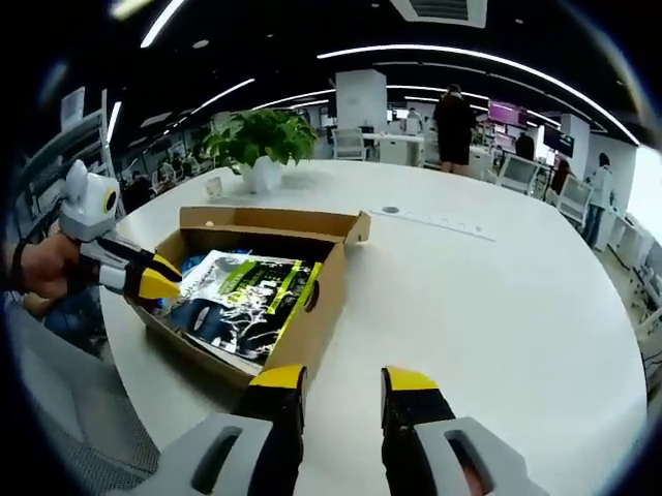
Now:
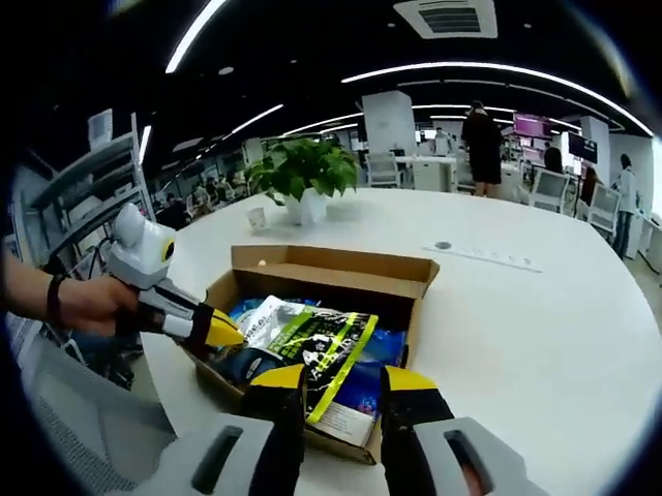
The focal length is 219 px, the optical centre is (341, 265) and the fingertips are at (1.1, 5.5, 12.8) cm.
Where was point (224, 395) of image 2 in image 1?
[171, 348]
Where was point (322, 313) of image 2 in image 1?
[266, 261]
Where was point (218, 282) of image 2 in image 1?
[167, 241]
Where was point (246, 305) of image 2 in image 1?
[191, 262]
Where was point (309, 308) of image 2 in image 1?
[253, 257]
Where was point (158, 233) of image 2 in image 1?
[100, 183]
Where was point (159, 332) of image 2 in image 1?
[99, 285]
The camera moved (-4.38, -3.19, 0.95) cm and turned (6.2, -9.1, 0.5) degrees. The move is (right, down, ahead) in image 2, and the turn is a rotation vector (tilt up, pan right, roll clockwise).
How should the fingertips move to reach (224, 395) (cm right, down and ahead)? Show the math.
In image 1: (171, 348)
Lens distortion: too large to triangulate
Estimated depth ≈ 22.0 cm
Right of the camera ≈ -15.2 cm
Down from the camera ≈ 17.0 cm
From the fingertips = (right, down, depth) − fingertips = (-15.2, 17.0, 22.0) − (1.1, 5.5, 12.8) = (-16.3, 11.5, 9.2) cm
Is that point where the fingertips would close? no
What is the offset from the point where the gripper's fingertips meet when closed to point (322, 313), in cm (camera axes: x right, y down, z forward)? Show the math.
In image 1: (266, 261)
Lens distortion: too large to triangulate
Estimated depth ≈ 23.6 cm
Right of the camera = (x − centre x) × depth / focal length = (322 − 341) × 23.6 / 219 = -2.0 cm
Down from the camera = (y − centre y) × depth / focal length = (313 − 265) × 23.6 / 219 = 5.2 cm
From the fingertips = (right, down, depth) − fingertips = (-2.0, 5.2, 23.6) − (1.1, 5.5, 12.8) = (-3.1, -0.3, 10.8) cm
Is that point where the fingertips would close? no
